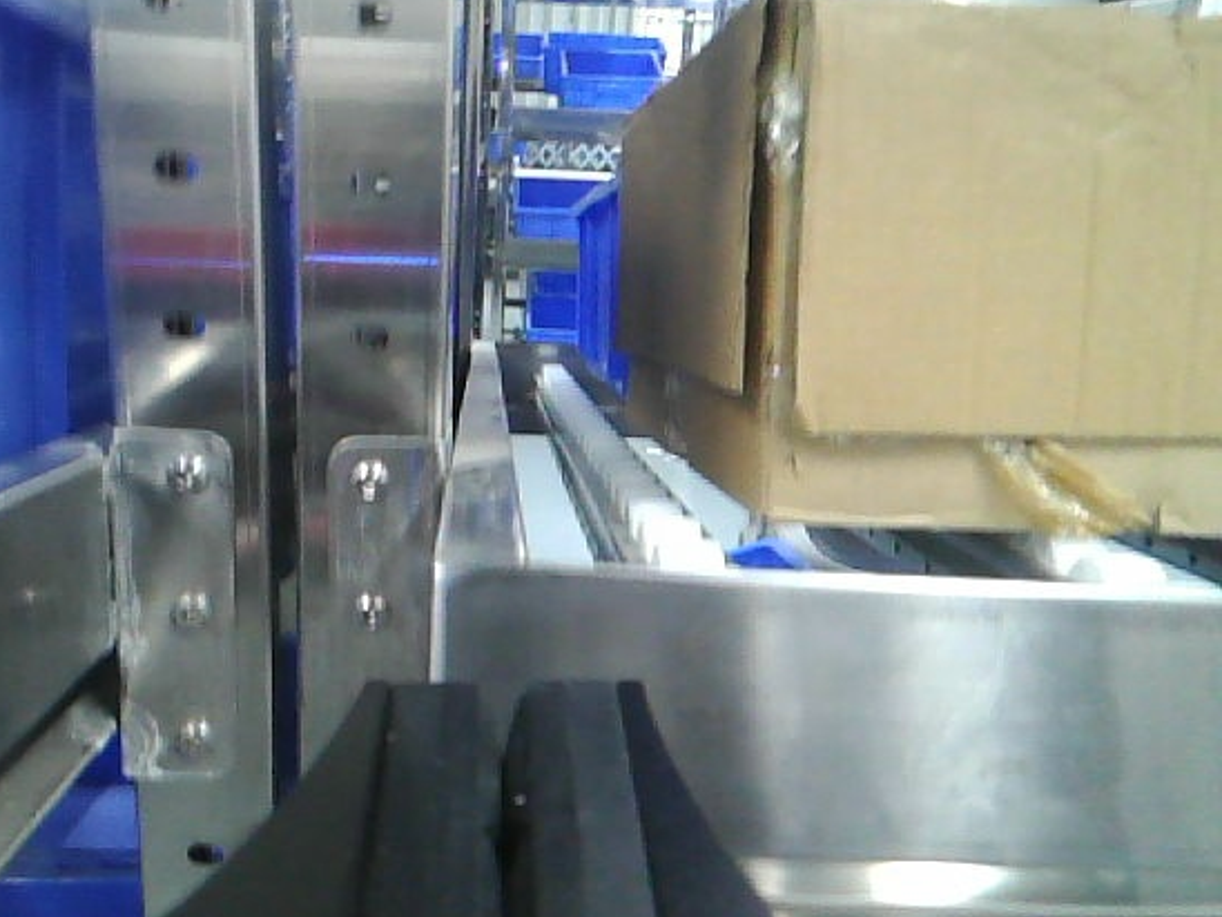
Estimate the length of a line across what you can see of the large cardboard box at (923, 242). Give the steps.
True size: about 17.4 cm
Edges: (918, 524), (929, 6)
Apparent size = sqrt((929 - 918)^2 + (524 - 6)^2) = 518 px
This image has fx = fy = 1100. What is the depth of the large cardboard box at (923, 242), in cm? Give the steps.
Depth = focal length * true size / apparent size = 1100 * 17.4 / 518 = 36.9 cm
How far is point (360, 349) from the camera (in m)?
0.36
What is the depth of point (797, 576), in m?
0.26
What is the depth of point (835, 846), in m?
0.26
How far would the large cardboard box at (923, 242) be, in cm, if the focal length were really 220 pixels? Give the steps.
Depth = focal length * true size / apparent size = 220 * 17.4 / 518 = 7.4 cm
